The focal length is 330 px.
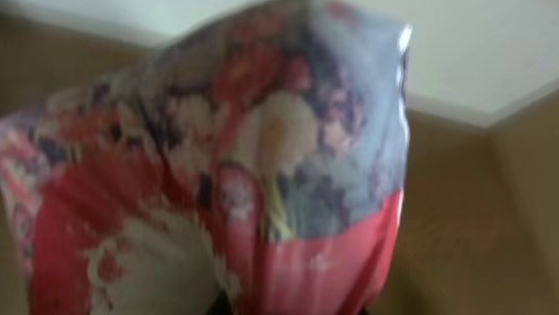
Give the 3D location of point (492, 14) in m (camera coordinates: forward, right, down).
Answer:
(0.582, 0.382, -0.256)

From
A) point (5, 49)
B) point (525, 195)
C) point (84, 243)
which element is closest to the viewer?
point (84, 243)

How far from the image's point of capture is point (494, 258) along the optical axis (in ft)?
2.433

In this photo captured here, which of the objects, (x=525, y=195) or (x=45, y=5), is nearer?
(x=45, y=5)

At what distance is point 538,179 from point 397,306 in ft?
2.026

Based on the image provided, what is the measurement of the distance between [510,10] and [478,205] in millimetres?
446

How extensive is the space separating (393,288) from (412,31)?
46.2cm

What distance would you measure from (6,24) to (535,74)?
1.041 metres

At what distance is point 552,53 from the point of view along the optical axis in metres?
0.703

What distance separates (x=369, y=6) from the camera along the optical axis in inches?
21.02

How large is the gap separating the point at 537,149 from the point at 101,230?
3.599 feet

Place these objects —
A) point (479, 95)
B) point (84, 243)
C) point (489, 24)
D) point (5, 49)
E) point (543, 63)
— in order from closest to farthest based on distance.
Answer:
1. point (84, 243)
2. point (5, 49)
3. point (489, 24)
4. point (543, 63)
5. point (479, 95)

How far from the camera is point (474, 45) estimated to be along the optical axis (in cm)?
65.1

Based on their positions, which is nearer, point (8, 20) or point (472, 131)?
point (8, 20)

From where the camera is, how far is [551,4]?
57.8 cm

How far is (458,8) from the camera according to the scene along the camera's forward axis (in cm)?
56.0

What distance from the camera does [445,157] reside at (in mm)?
822

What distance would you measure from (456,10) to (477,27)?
0.079 metres

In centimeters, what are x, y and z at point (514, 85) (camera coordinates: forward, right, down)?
(80.2, 58.1, -17.8)

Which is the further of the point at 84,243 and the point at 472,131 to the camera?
the point at 472,131

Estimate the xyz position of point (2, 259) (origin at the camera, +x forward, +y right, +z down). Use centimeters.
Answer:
(35.4, -30.0, 11.1)

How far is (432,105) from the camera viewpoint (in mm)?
841

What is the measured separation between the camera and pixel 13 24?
466mm
